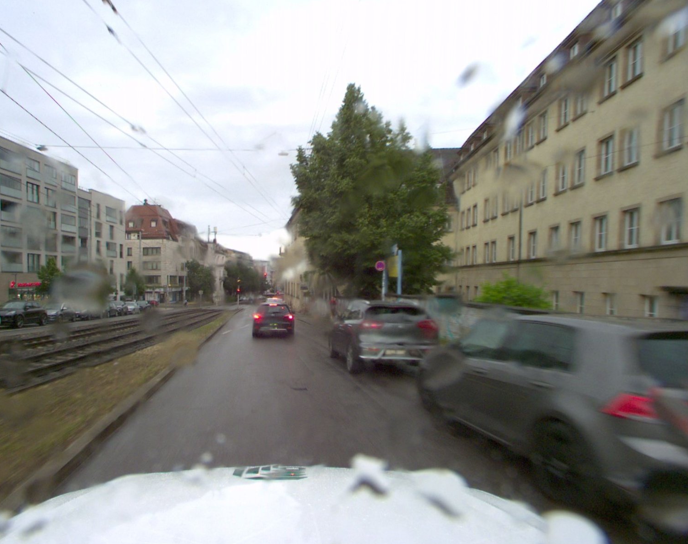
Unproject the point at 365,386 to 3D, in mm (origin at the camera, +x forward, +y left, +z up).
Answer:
(7865, -305, -1974)

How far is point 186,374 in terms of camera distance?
28.6ft

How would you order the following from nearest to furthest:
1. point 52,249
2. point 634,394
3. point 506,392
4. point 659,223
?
point 634,394, point 506,392, point 659,223, point 52,249

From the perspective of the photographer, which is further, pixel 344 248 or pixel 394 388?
pixel 344 248

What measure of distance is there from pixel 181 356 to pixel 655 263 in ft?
67.0

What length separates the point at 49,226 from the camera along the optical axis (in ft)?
175

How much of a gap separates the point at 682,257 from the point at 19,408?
2297 cm

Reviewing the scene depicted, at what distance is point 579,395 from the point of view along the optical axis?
11.7 feet

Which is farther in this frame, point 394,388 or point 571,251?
point 571,251

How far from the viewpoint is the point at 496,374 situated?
458cm

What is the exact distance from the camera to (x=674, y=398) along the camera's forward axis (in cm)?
318

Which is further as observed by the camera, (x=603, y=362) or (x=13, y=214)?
(x=13, y=214)

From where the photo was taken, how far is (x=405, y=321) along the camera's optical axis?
926 centimetres

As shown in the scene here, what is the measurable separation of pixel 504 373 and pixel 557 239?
29.1 meters

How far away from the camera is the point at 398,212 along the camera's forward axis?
2718 cm

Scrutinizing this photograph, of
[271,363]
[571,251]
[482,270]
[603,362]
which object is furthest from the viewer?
[482,270]

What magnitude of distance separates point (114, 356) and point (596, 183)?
83.2ft

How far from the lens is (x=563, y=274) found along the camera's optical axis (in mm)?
29353

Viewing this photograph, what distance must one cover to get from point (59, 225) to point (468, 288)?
169ft

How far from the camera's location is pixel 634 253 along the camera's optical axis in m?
23.0

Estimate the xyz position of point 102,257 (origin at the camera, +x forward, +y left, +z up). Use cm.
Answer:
(6567, 3875, 241)

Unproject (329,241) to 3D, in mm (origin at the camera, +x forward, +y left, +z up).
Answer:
(23830, 983, 1548)

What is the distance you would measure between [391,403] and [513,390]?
4.96 metres
